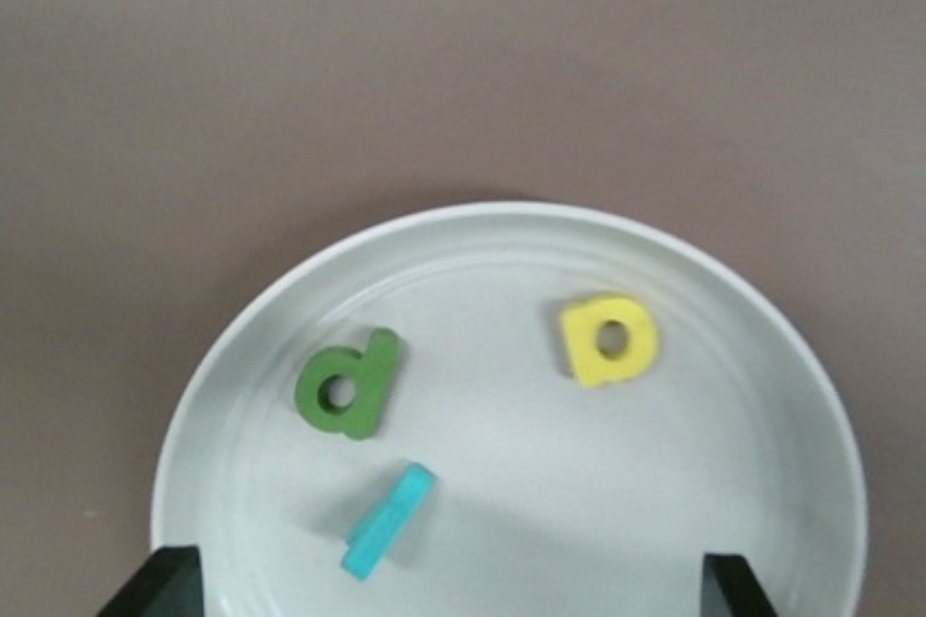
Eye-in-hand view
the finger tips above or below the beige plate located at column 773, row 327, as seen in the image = below
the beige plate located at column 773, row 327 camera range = 22.2cm
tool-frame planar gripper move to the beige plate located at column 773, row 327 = 7.9cm right, then 3.6cm up
